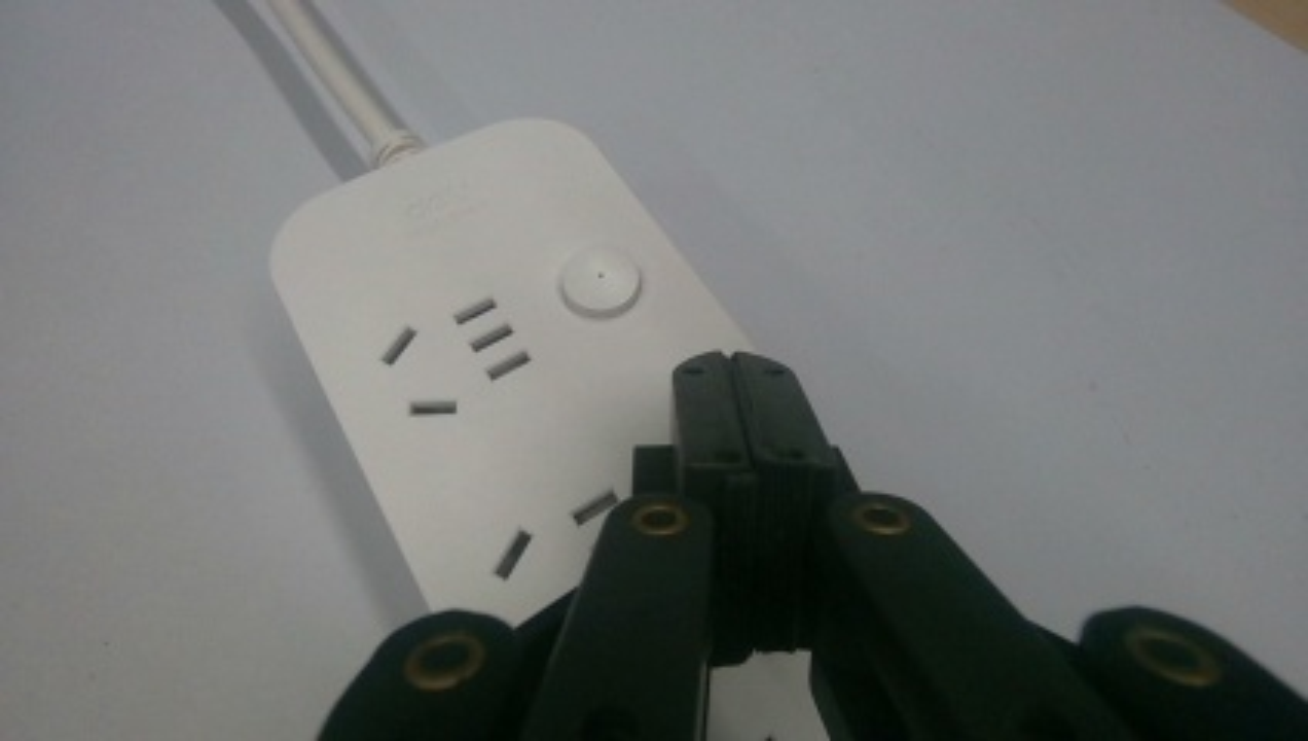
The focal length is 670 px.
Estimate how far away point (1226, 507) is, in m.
0.147
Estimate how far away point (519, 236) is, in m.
0.128
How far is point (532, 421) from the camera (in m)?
0.112
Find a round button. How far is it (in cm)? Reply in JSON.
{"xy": [600, 285], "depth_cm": 12.2}
